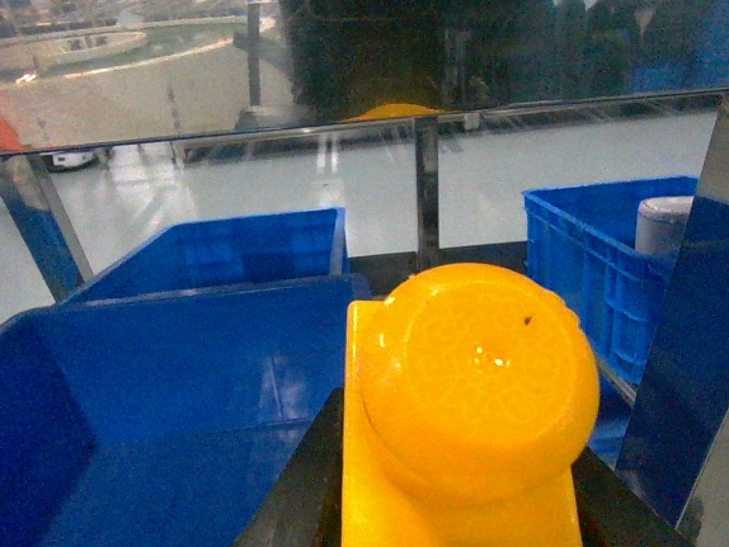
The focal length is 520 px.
The surface at 659,484 closer than the white cylinder at 663,225?
Answer: yes
Compared with the surface at 61,408, is the orange-yellow block at 473,397 closer to the camera?
Answer: yes
how far between the white cylinder at 663,225 and the surface at 117,289
Report lengths in centimetres.
Answer: 81.1cm
Depth estimate for the surface at 259,411, please. Report lengths in centimetres.
Answer: 56.6cm
What's the depth of the surface at 536,493 in this frame? Report lengths in centimetres.
Answer: 6.6cm
Give me the depth of the surface at 117,289. Report lengths in centimetres.
Answer: 72.5cm
How far from the camera would you say the surface at 677,517 is? Report lengths in centimetres.
Answer: 16.7cm
Give an estimate of the distance between the orange-yellow block at 473,397 and the surface at 61,408. Report lengths in centimetres.
Answer: 59.5cm
